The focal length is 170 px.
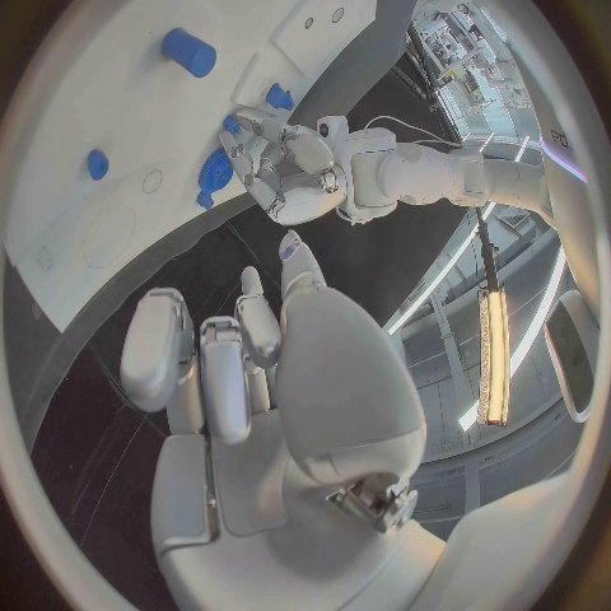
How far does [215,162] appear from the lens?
18.2cm

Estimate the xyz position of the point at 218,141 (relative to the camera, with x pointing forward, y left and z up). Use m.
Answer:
(0.169, 0.104, 0.167)

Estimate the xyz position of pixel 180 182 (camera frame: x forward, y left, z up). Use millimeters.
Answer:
(163, 148, 121)

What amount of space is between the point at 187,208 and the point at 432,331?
3.285 meters

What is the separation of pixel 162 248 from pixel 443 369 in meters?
3.024

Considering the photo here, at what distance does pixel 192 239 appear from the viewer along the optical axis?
0.988 ft

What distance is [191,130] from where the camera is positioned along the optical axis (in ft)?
0.397

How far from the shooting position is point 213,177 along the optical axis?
0.194m

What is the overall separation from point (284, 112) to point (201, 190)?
0.177 m

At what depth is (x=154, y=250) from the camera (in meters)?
0.211

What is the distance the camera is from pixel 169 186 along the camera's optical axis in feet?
0.496

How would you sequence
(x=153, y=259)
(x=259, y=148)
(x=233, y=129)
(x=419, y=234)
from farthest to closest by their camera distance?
(x=419, y=234), (x=259, y=148), (x=153, y=259), (x=233, y=129)

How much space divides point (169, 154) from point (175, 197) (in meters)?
0.063

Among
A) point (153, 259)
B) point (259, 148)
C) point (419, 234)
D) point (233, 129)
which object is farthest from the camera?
point (419, 234)

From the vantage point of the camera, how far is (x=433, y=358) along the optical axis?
7.169 ft

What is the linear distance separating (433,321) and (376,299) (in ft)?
7.215

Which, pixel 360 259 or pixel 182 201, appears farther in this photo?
pixel 360 259

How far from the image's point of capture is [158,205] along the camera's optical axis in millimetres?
153

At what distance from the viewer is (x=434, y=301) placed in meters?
2.257

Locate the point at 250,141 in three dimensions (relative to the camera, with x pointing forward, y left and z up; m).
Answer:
(0.227, 0.081, 0.212)

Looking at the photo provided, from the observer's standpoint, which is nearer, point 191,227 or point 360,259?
point 191,227

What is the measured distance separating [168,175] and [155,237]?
8.5 cm

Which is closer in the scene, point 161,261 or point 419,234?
point 161,261
